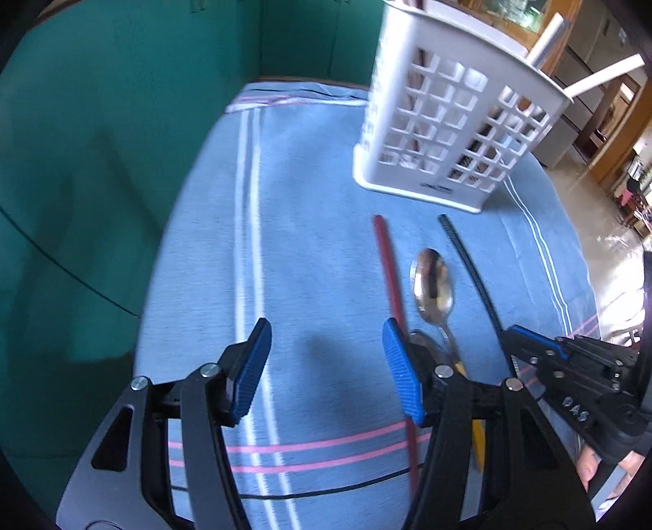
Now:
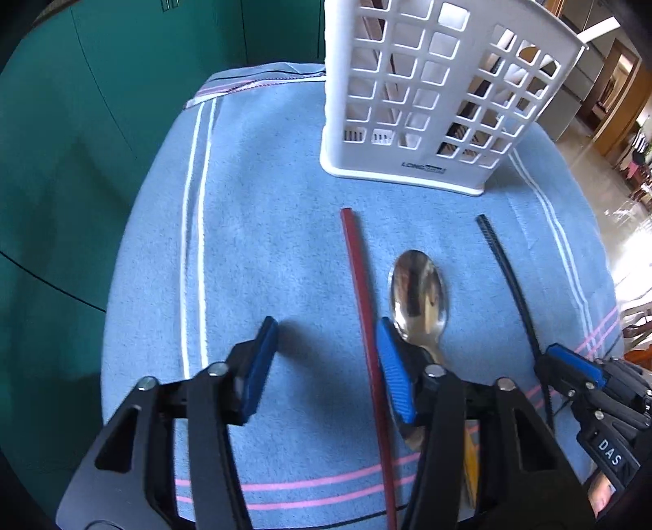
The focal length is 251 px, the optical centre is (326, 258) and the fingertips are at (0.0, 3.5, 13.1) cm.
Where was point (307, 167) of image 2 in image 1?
[345, 179]
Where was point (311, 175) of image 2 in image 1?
[349, 185]
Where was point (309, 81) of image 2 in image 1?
[341, 104]
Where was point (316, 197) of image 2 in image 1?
[353, 204]
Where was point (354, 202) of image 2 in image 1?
[382, 210]
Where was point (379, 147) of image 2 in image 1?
[405, 169]
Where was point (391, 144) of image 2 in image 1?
[415, 168]
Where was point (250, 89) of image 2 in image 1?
[290, 104]
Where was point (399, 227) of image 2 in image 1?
[416, 233]
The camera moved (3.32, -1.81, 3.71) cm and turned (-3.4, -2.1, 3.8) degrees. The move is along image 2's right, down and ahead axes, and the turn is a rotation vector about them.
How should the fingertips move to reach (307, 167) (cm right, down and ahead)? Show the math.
Same point in image 1: (345, 179)
Lens distortion: small
With the camera's turn undone = (345, 179) rotated by (3.4, 2.1, -3.8) degrees = (349, 161)
Shift in x = 349 - 307 = 42 px
Pixels from centre = 349 - 326 = 23 px
Depth = (focal length * move right - pixels from centre * move ahead) / shift = (251 * 3.32 - 23 * 3.71) / 42 = (833.32 - 85.33) / 42 = 747.99 / 42 = 17.8 cm
Right of the camera ~ -1.4 cm
Down from the camera ~ -6.8 cm
From the fingertips = (right, down, depth) - fingertips = (-1.4, -6.8, 17.8) - (0.0, 3.5, 13.1) = (-1.4, -10.3, 4.7) cm
Is that point where the fingertips would close? no
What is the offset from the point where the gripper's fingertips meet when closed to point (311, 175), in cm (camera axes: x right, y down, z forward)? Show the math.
Same point in image 1: (349, 185)
Lens distortion: small
With the camera's turn undone = (349, 185) rotated by (3.4, 2.1, -3.8) degrees = (353, 167)
Shift in x = 353 - 311 = 42 px
Pixels from centre = 353 - 326 = 27 px
Depth = (focal length * move right - pixels from centre * move ahead) / shift = (251 * 3.32 - 27 * 3.71) / 42 = (833.32 - 100.17) / 42 = 733.15 / 42 = 17.5 cm
Right of the camera ~ -1.0 cm
Down from the camera ~ -6.1 cm
From the fingertips = (right, down, depth) - fingertips = (-1.0, -6.1, 17.5) - (0.0, 3.5, 13.1) = (-1.0, -9.6, 4.4) cm
Is that point where the fingertips would close? no
